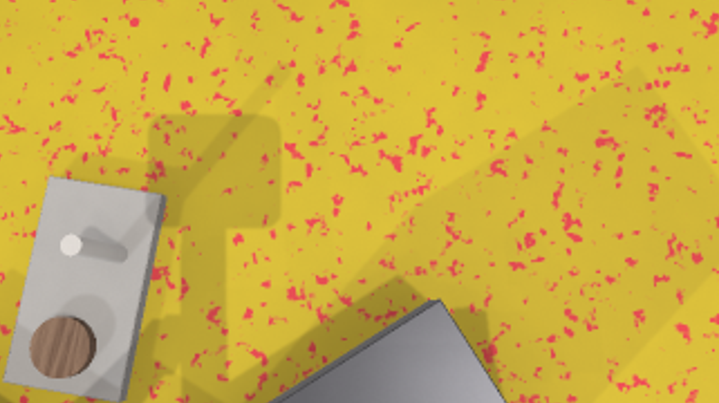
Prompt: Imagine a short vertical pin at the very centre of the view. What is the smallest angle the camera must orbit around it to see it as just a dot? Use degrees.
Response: 8 degrees

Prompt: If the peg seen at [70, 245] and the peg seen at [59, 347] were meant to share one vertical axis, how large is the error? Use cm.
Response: 4 cm

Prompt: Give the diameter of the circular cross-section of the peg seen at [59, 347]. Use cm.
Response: 2 cm

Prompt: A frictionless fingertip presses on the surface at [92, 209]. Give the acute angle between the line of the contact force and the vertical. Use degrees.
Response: 0 degrees

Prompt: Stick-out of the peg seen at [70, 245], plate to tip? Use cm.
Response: 5 cm

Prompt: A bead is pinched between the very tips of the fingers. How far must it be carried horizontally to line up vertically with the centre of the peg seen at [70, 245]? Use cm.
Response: 12 cm

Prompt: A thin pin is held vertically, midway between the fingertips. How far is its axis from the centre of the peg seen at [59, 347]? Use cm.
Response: 13 cm

